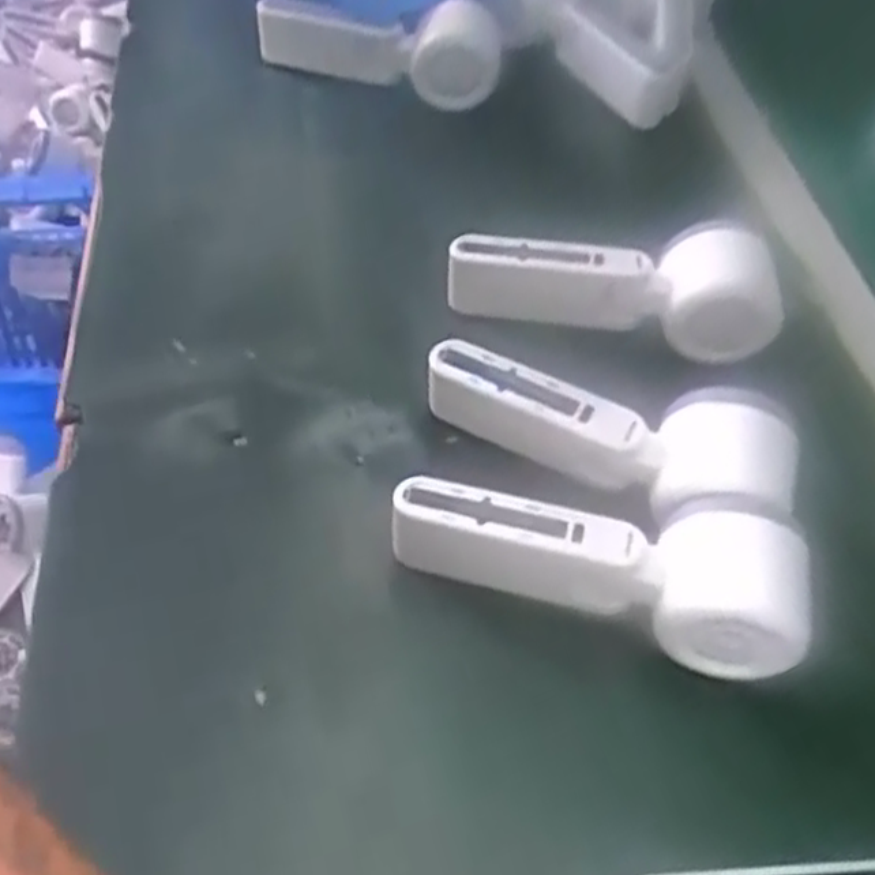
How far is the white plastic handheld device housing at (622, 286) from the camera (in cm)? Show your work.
Edge pixels: (447, 292), (780, 292)
Actual size ≈ 17.0 cm
Apparent size = 780 - 447 = 333 px
Focal length ≈ 1000 px
Distance = focal length × actual size / apparent size = 1000 × 17.0 / 333 = 51.1 cm
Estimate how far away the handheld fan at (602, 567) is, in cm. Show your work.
Edge pixels: (394, 554), (811, 602)
Actual size ≈ 17.1 cm
Apparent size = √((811 - 394)² + (602 - 554)²) = 420 px
Distance = focal length × actual size / apparent size = 1000 × 17.1 / 420 = 40.7 cm
